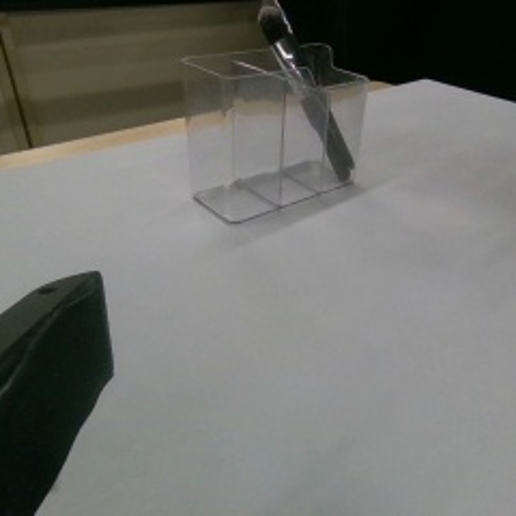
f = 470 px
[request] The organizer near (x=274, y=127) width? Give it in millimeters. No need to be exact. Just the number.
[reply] 132
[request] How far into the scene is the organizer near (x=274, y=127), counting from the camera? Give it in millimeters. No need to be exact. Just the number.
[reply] 308
